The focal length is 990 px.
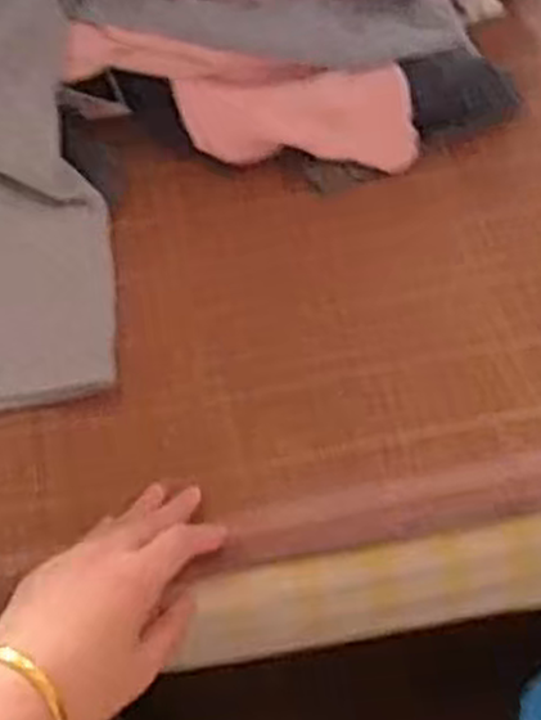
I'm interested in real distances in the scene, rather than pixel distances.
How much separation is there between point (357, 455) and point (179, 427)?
10.5cm

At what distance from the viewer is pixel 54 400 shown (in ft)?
1.942

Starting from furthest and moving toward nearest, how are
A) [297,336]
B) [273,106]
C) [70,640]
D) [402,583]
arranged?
[273,106] > [297,336] > [402,583] > [70,640]

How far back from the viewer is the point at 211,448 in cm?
58.6

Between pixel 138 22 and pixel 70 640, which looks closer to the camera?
pixel 70 640

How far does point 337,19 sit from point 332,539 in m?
0.362

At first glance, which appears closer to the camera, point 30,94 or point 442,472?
point 442,472

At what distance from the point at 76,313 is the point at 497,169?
0.319 metres

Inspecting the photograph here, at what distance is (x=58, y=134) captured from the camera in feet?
2.166

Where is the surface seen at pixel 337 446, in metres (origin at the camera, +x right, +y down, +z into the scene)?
(0.038, 0.049, 0.593)

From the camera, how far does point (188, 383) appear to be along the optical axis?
60.6 centimetres

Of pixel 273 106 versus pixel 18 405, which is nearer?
pixel 18 405

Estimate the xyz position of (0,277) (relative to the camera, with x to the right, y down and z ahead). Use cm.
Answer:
(-17.5, -5.3, 63.0)

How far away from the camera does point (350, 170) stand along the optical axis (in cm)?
71.0

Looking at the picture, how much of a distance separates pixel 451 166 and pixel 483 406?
0.645 ft

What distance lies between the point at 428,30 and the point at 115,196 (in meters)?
0.263

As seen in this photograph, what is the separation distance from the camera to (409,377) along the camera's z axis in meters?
0.619

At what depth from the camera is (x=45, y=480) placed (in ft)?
1.854

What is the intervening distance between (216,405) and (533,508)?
18.6cm

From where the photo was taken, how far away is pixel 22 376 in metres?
0.598

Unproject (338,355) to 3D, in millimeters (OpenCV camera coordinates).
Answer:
(42, -4, 624)

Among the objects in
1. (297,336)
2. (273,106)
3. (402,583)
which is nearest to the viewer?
(402,583)

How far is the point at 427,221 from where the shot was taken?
688mm
